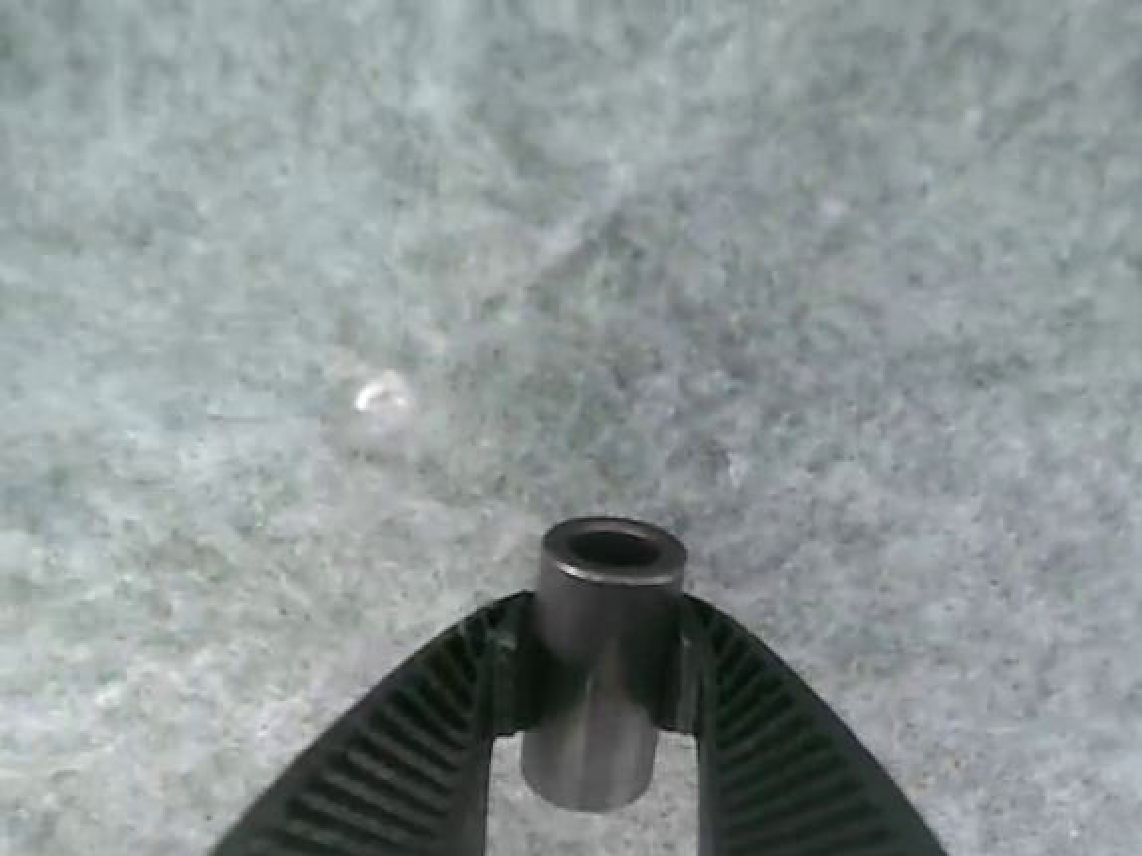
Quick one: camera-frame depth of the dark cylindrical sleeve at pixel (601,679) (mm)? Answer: 112
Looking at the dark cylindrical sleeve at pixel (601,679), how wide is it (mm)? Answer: 18
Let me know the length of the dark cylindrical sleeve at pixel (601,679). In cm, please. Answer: 3.9
